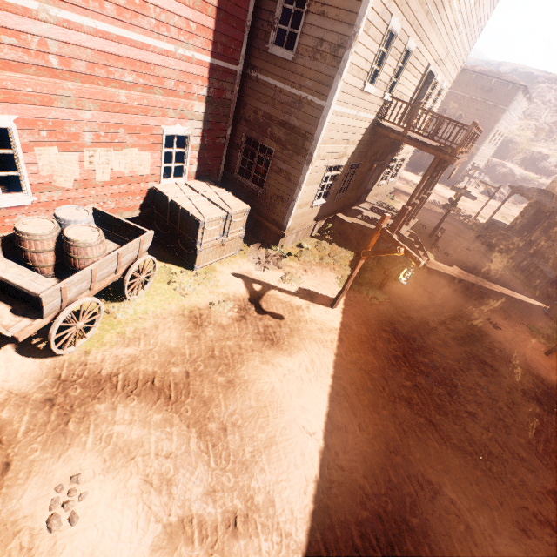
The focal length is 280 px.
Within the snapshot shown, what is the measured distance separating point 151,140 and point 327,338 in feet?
23.4

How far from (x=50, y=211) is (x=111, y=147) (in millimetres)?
2040

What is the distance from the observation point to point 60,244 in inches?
207

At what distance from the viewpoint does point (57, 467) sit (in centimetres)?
412

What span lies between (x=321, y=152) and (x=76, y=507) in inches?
375

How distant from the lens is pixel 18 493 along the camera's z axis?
3814 millimetres

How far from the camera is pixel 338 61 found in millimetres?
7082

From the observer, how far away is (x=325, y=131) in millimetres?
8164

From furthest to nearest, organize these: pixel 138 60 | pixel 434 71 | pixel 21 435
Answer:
pixel 434 71 > pixel 138 60 > pixel 21 435

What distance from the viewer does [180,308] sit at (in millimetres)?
7133

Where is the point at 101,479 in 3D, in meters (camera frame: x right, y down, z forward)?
(-2.66, 3.02, 4.18)

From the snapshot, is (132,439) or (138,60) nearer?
(132,439)

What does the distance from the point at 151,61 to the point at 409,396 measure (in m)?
10.1

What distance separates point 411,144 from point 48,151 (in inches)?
425

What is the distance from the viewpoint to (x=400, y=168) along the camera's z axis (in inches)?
734

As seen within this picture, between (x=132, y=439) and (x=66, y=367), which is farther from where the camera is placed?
(x=66, y=367)

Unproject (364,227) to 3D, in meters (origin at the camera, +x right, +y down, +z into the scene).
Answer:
(3.91, -2.32, 12.69)

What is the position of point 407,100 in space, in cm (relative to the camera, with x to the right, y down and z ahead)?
(561, -773, 1209)

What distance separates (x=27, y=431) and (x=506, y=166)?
61974 millimetres

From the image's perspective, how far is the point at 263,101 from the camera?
863cm

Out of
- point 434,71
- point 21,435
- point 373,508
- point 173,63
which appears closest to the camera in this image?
point 21,435

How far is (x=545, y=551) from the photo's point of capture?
5305 millimetres

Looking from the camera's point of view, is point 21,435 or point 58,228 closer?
point 21,435
